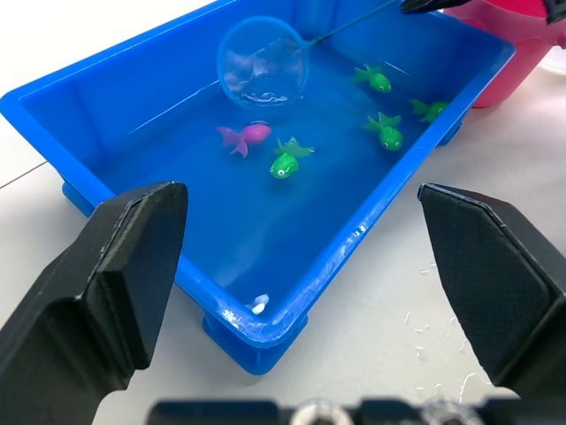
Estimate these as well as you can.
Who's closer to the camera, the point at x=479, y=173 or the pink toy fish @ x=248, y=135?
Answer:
the pink toy fish @ x=248, y=135
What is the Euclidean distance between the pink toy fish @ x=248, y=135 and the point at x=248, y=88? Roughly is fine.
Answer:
0.04m
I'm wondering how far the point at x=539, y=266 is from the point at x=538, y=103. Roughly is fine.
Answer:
0.40m
